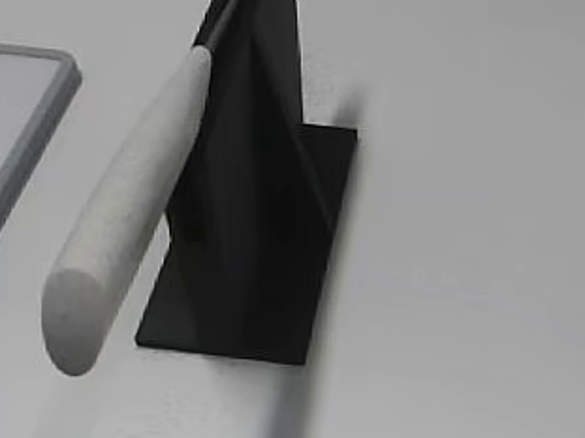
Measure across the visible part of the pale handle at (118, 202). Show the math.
Actual span ≈ 2.0 cm
Edge pixels: (94, 191), (157, 220)
Span in the image = √((157 - 94)² + (220 - 191)²) = 69 px
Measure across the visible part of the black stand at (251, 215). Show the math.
Actual span ≈ 16.9 cm
Edge pixels: (222, 357), (295, 7)
Span in the image = √((295 - 222)² + (357 - 7)²) = 358 px
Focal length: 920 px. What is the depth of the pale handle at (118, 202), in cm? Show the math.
Distance = focal length × actual span / span in the image = 920 × 2.0 / 69 = 26.7 cm
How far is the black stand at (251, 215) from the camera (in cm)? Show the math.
Distance = focal length × actual span / span in the image = 920 × 16.9 / 358 = 43.4 cm
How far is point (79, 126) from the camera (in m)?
0.499
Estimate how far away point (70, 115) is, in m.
0.504
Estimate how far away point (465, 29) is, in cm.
55.0
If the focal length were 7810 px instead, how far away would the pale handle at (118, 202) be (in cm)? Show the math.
Distance = focal length × actual span / span in the image = 7810 × 2.0 / 69 = 226.4 cm
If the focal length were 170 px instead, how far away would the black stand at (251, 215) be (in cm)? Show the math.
Distance = focal length × actual span / span in the image = 170 × 16.9 / 358 = 8.0 cm
